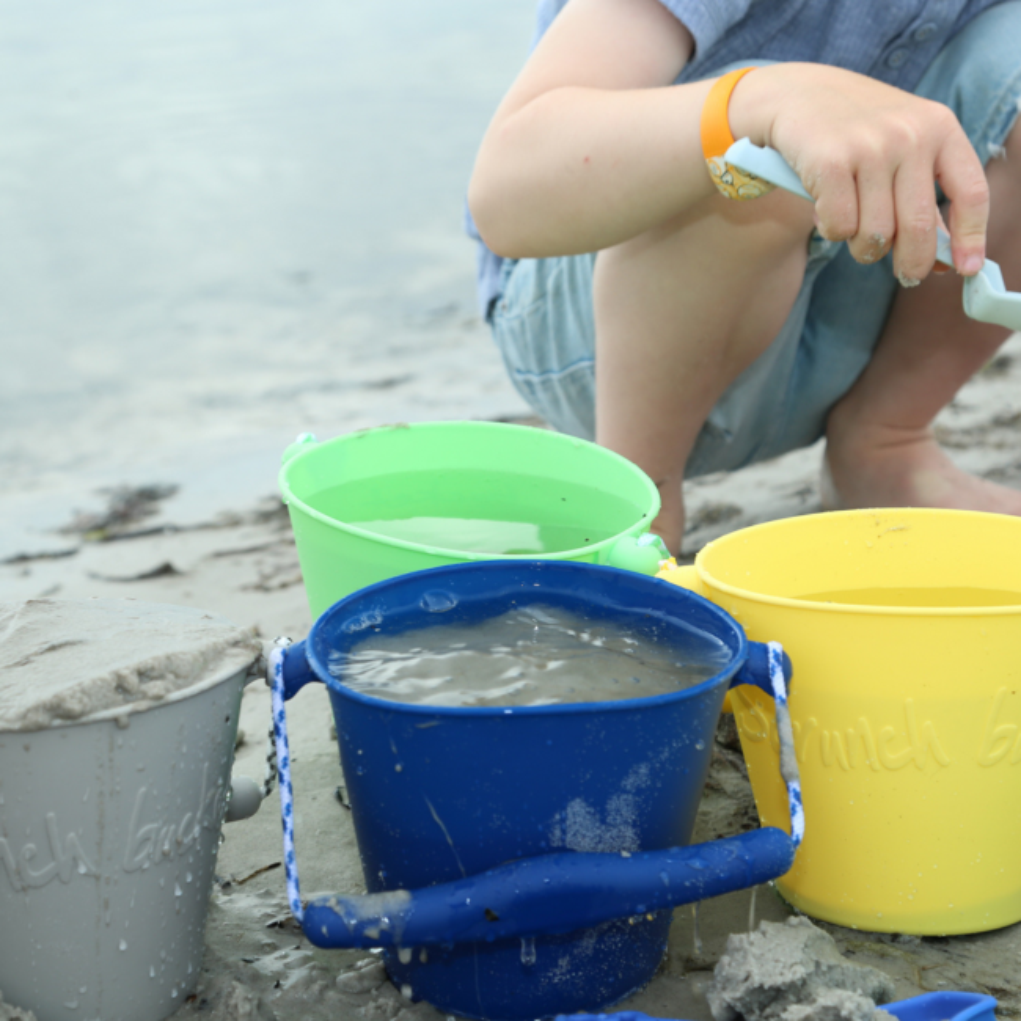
- Can you tell me which is farther away, the green bucket @ (459, 501) or the orange wristband @ (724, 142)?
- the green bucket
- For this image, determine the depth of point (721, 435).
- approximately 0.916 m
- Tell me whether point (556, 82) is closer to the camera than the blue silicone grip @ (552, 894). (Y/N)
- N
- With the bucket rim @ (534, 709) as zero, what's the depth of point (845, 161)?
- approximately 0.089 m
- is point (106, 750) closer than 0.3 m to the camera
(Y/N)
- N
